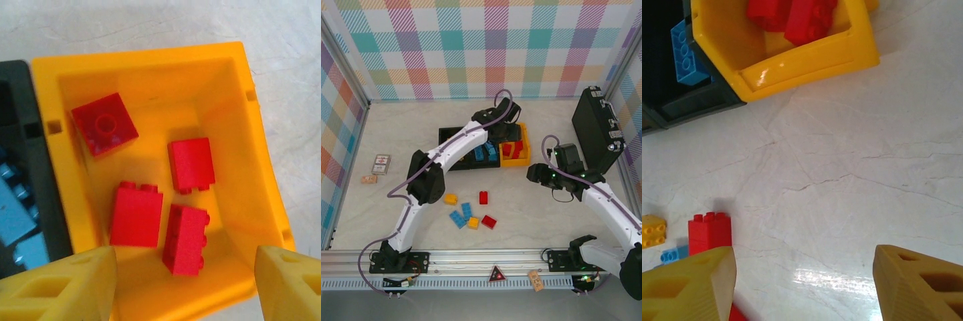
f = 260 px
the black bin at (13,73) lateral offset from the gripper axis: left 8 centimetres
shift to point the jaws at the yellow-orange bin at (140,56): left 2 centimetres; up 6 centimetres
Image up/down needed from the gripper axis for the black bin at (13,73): up
